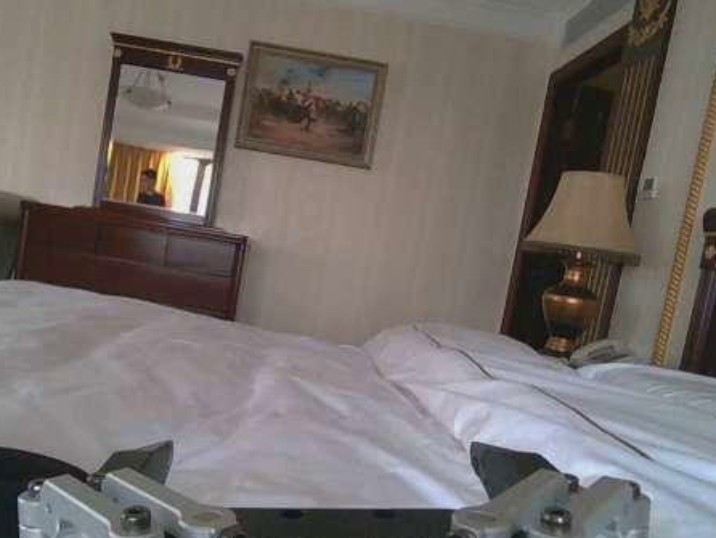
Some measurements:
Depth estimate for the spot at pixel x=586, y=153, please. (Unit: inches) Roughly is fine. approximately 143 in
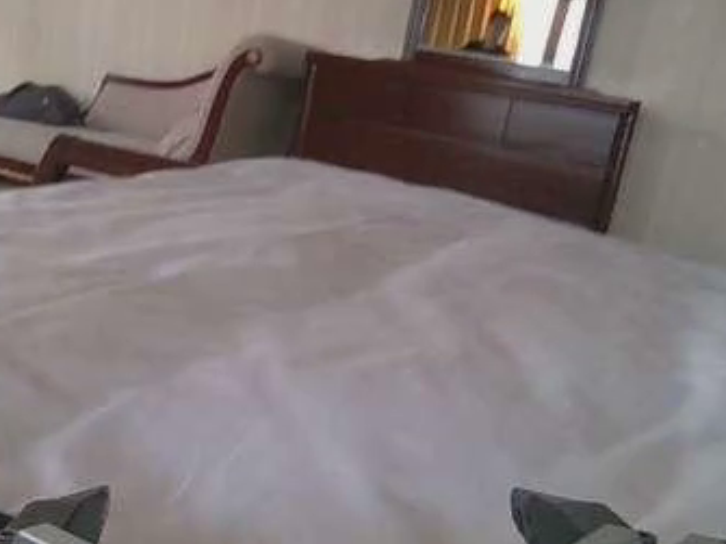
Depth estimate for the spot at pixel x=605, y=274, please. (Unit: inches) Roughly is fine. approximately 39 in
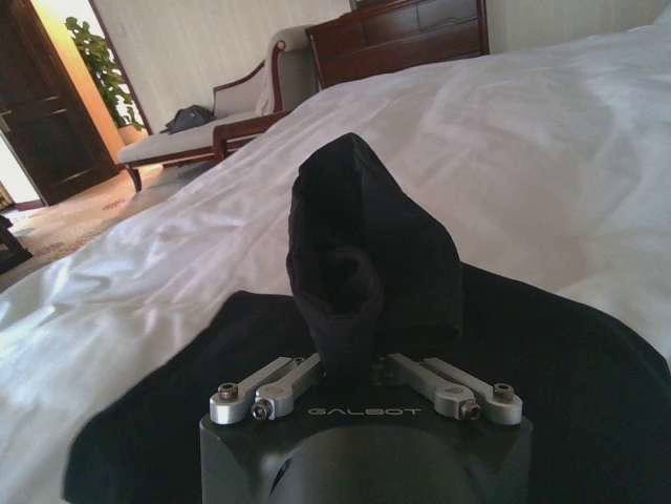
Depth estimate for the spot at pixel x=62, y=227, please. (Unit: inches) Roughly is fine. approximately 131 in
